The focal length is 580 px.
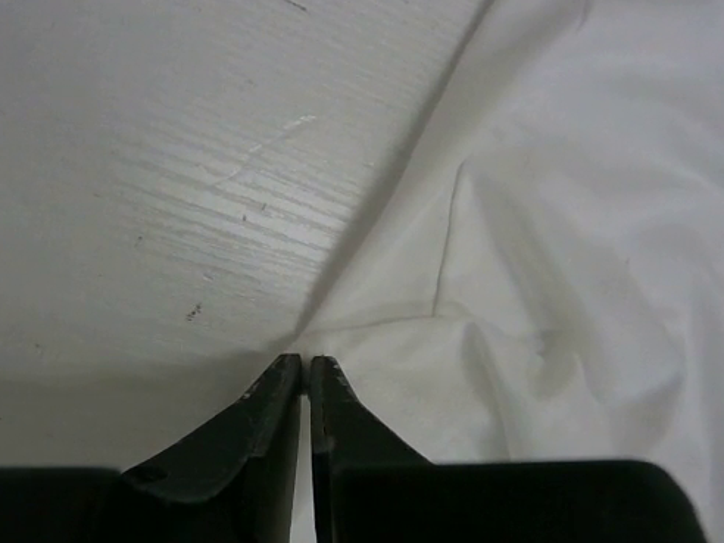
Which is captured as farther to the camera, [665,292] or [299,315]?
[665,292]

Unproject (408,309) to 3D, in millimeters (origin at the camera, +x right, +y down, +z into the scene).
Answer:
(14, 12, 181)

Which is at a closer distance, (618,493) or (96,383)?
(618,493)

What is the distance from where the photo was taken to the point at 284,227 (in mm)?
159

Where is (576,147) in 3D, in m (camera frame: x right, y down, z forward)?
(0.075, -0.043, 0.209)

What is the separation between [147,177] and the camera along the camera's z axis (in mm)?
141

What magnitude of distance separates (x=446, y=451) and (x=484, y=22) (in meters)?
0.139

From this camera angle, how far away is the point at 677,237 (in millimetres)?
239

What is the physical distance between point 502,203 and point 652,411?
0.365 ft

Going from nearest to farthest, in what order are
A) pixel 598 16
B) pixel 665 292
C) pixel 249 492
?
pixel 249 492
pixel 598 16
pixel 665 292

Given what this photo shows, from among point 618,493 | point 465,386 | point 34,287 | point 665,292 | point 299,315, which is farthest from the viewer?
point 665,292

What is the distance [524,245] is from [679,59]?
4.20 inches

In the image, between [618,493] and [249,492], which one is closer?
[618,493]

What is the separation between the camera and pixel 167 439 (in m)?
0.145

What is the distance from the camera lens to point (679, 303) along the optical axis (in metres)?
0.241

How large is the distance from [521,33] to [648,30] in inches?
2.50

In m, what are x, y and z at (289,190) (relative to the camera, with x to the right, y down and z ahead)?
(-0.020, -0.022, 0.160)

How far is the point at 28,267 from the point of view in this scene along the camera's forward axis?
0.422 feet

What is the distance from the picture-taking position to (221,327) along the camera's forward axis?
0.151m

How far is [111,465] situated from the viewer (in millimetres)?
138

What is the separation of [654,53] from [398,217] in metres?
0.132

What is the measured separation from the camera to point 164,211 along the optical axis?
0.143m

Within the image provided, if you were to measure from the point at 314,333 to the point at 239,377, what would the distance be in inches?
0.98
